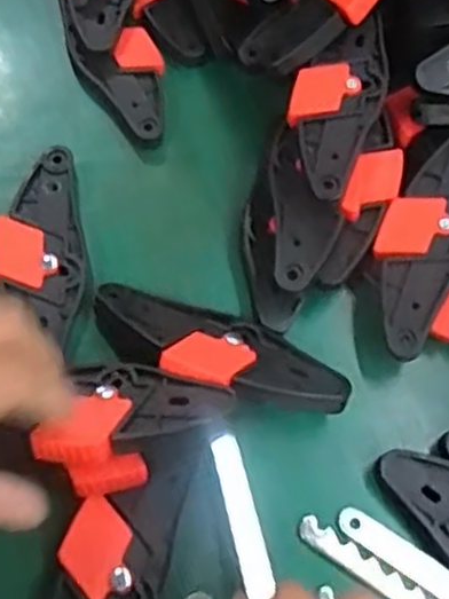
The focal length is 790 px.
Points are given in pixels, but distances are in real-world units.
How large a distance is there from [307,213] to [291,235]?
0.048 feet

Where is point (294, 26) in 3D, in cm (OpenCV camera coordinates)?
(4.0, -15.3, 42.7)

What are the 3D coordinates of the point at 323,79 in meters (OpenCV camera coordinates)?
(0.053, -0.117, 0.408)

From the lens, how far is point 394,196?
0.41 m

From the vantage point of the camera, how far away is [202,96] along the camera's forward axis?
465 millimetres

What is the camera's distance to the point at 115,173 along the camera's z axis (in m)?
0.43

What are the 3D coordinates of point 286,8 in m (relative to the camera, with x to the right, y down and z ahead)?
(0.036, -0.168, 0.436)

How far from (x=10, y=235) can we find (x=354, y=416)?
0.636 feet

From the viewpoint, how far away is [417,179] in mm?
410

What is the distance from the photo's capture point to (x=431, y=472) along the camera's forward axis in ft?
1.25

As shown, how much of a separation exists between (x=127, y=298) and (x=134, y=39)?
167mm

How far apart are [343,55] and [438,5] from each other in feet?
0.21

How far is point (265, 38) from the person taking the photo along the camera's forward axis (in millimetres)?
435

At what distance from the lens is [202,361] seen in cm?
37.2

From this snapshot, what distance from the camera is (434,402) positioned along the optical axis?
1.352 ft

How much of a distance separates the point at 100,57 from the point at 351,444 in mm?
253

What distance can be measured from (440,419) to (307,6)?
23.2 cm

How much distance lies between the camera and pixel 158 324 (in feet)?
1.28
